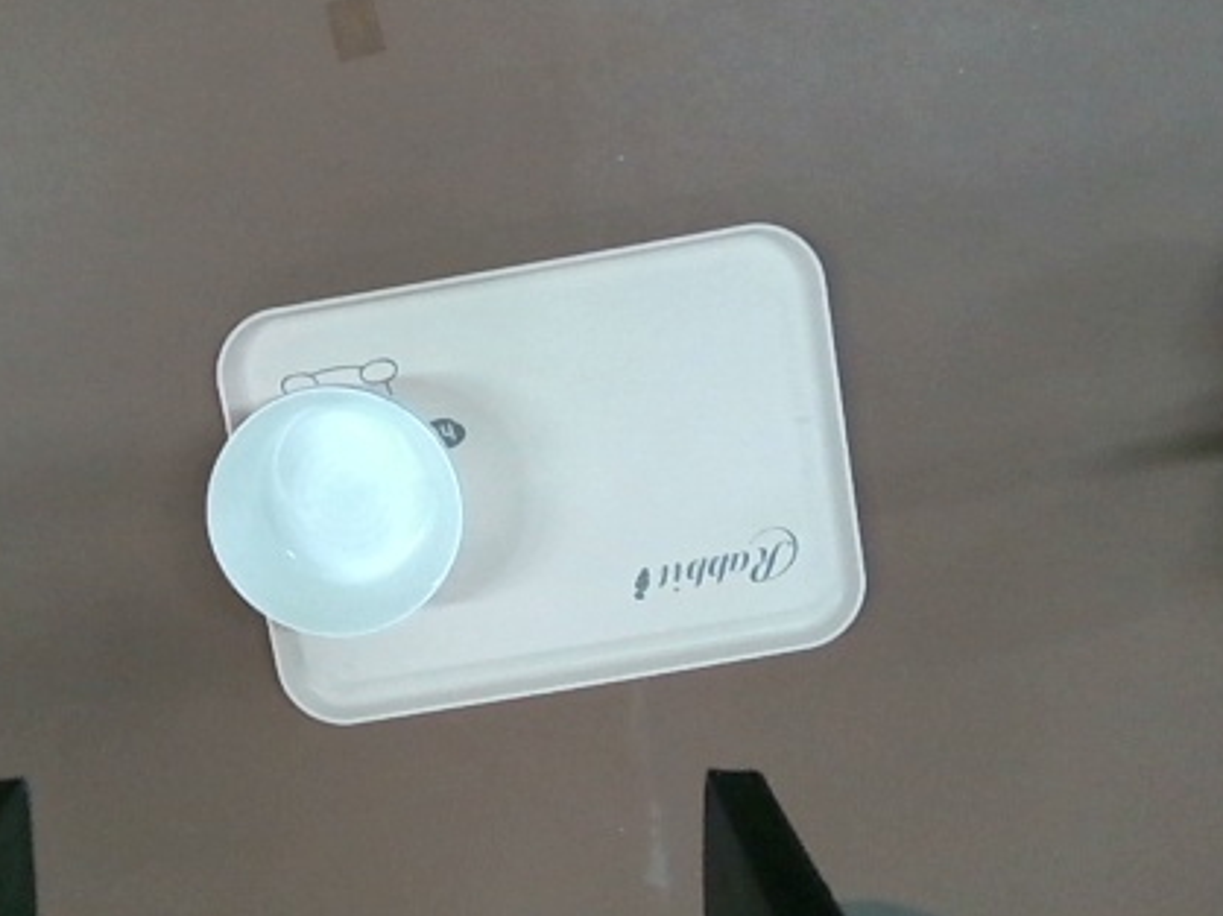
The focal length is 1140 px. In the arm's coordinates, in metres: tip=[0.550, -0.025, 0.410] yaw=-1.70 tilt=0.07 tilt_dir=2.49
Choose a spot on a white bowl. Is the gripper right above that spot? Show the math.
White bowl: at (335, 493)
Spot straight below the gripper: (452, 370)
Offset right in the picture ≈ -0.060 m
Offset up in the picture ≈ -0.059 m
Picture right, in the arm's axes = (cos(yaw), sin(yaw)) = (cos(-1.70), sin(-1.70)) = (-0.129, -0.992)
Picture up, in the arm's axes = (-sin(yaw), cos(yaw)) = (0.992, -0.129)
Move = offset right × picture right + offset up × picture up = -0.060 × (-0.129, -0.992) + (-0.059) × (0.992, -0.129) = (-0.051, 0.067) m
Goal = tip + move = (0.550, -0.025) + (-0.051, 0.067) = (0.499, 0.042) m
Length of the move = √((-0.051)² + 0.067²) = 0.084 m
Lined up (within 0.02 m)? 0.084 ≥ 0.02, so no
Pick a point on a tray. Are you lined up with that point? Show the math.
Tray: at (633, 411)
Spot straight below the gripper: (452, 370)
Offset right in the picture ≈ 0.091 m
Offset up in the picture ≈ -0.023 m
Picture right, in the arm's axes = (cos(yaw), sin(yaw)) = (cos(-1.70), sin(-1.70)) = (-0.129, -0.992)
Picture up, in the arm's axes = (-sin(yaw), cos(yaw)) = (0.992, -0.129)
Move = offset right × picture right + offset up × picture up = 0.091 × (-0.129, -0.992) + (-0.023) × (0.992, -0.129) = (-0.035, -0.087) m
Goal = tip + move = (0.550, -0.025) + (-0.035, -0.087) = (0.515, -0.112) m
Length of the move = √((-0.035)² + (-0.087)²) = 0.094 m
Lined up (within 0.02 m)? 0.094 ≥ 0.02, so no
